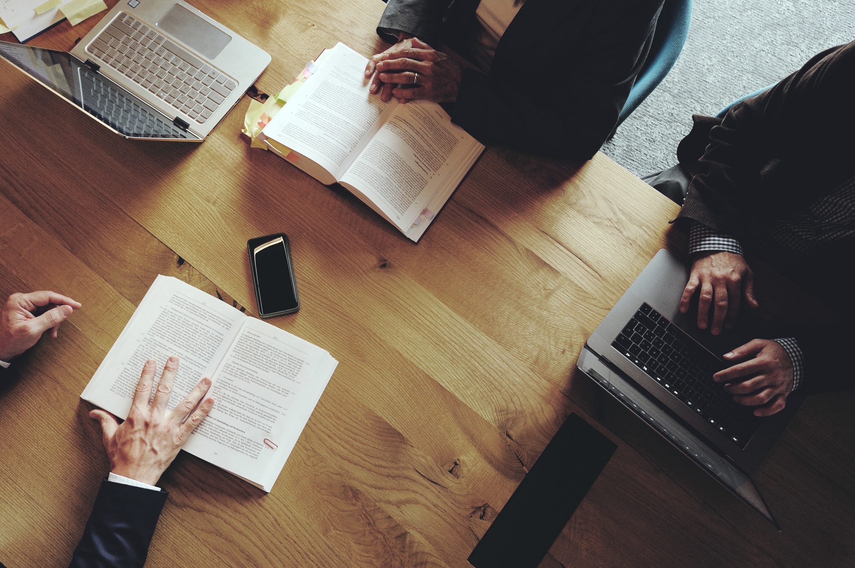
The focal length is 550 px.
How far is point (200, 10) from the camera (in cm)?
104.6
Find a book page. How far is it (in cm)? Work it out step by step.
Location: (259, 400)
Edges: (225, 468), (292, 335)
Apparent size = √((292 - 225)² + (468 - 335)²) = 149 px
Real size ≈ 23.9 cm
Depth = focal length · real size / apparent size = 550 · 23.9 / 149 = 88.2 cm
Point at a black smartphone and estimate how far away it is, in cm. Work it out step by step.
Location: (273, 275)
Edges: (267, 235), (280, 314)
Apparent size = √((280 - 267)² + (314 - 235)²) = 80 px
Real size ≈ 13.5 cm
Depth = focal length · real size / apparent size = 550 · 13.5 / 80 = 92.8 cm
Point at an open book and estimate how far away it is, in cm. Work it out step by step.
Location: (237, 373)
Edges: (127, 327), (304, 422)
Apparent size = √((304 - 127)² + (422 - 327)²) = 201 px
Real size ≈ 32.4 cm
Depth = focal length · real size / apparent size = 550 · 32.4 / 201 = 88.7 cm
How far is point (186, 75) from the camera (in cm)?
99.0
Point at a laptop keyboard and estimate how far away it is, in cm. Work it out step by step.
Location: (685, 372)
Edges: (630, 320), (751, 435)
Apparent size = √((751 - 630)² + (435 - 320)²) = 167 px
Real size ≈ 26.1 cm
Depth = focal length · real size / apparent size = 550 · 26.1 / 167 = 86.0 cm
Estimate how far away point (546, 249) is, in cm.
95.1
